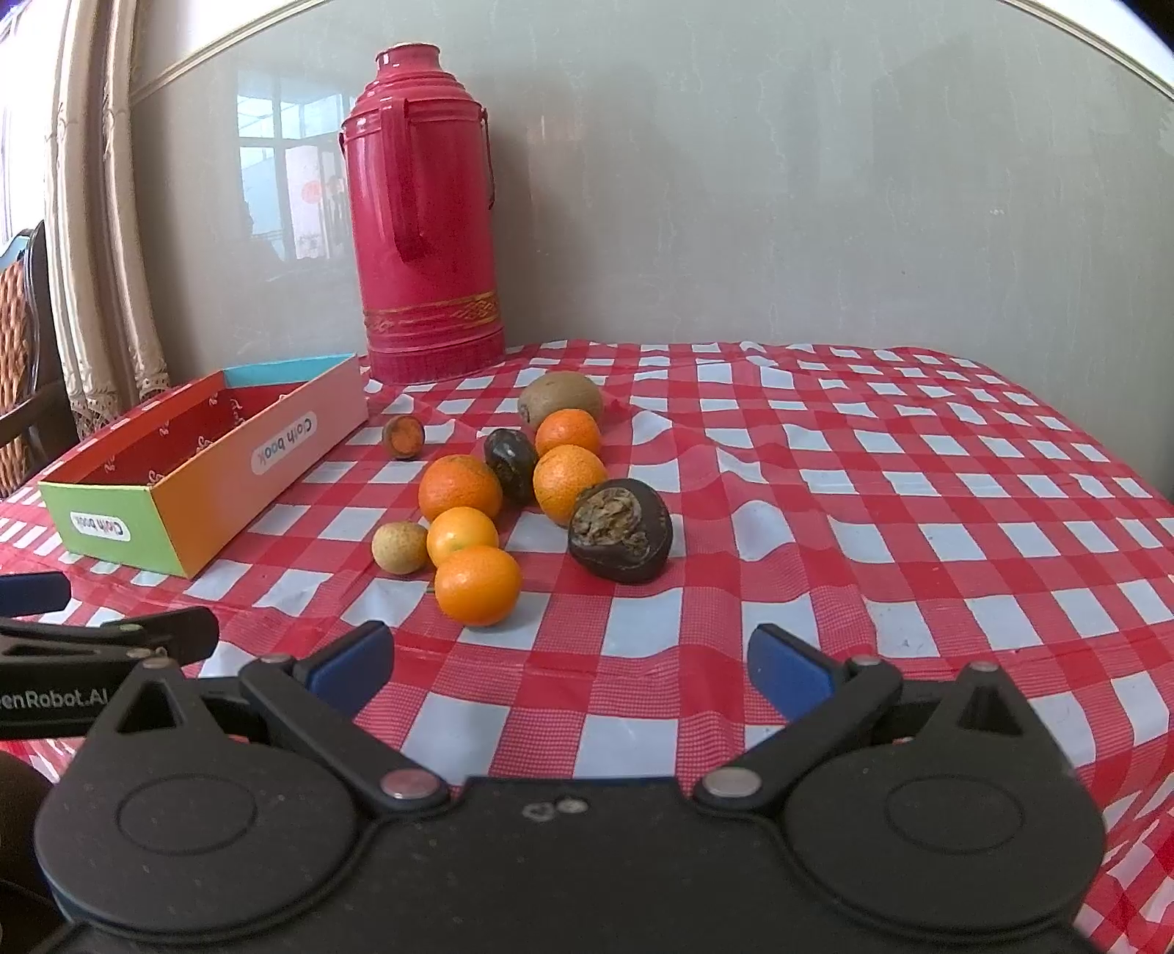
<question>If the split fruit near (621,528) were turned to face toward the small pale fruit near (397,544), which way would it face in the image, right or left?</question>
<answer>Left.</answer>
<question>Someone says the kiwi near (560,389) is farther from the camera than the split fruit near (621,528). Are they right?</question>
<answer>Yes.</answer>
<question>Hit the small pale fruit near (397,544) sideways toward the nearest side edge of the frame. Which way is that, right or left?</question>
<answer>Left.</answer>
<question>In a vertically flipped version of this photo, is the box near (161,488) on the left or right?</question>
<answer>Left.</answer>
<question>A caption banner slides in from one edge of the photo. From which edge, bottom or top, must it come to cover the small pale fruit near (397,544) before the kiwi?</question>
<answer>Bottom.</answer>
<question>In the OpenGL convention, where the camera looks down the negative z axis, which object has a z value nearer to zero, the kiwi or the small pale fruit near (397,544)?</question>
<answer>The small pale fruit.</answer>
